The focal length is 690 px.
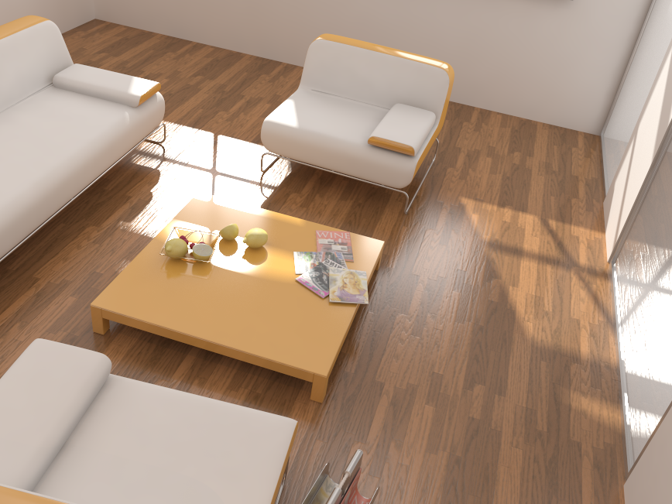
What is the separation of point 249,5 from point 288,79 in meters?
0.70

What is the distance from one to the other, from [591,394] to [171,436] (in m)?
1.81

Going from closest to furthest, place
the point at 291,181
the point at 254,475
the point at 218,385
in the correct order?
the point at 254,475 < the point at 218,385 < the point at 291,181

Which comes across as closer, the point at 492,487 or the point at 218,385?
the point at 492,487

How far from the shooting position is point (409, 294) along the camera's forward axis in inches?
131

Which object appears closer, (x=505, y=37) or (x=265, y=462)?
(x=265, y=462)

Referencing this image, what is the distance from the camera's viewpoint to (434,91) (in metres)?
4.11

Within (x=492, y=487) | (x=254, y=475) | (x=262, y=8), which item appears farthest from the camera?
(x=262, y=8)

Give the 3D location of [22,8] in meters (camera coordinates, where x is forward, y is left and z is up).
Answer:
(5.01, 2.28, 1.77)

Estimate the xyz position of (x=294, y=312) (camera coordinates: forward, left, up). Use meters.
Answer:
(2.87, 0.17, -0.25)

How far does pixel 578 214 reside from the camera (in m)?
4.20

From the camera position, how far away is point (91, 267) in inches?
125

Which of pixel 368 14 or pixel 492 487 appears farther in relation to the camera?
pixel 368 14

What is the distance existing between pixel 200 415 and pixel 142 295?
883 millimetres

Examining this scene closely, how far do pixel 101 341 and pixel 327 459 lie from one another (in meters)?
1.05

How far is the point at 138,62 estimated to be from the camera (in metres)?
5.25

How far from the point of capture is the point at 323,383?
2618mm

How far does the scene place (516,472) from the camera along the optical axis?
2527mm

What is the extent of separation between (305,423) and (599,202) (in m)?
2.69

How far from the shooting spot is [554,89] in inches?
203

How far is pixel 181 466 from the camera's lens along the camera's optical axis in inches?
76.5

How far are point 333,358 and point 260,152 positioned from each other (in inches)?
78.4

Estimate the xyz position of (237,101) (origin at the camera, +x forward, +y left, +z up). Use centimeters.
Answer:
(490, 70, 108)
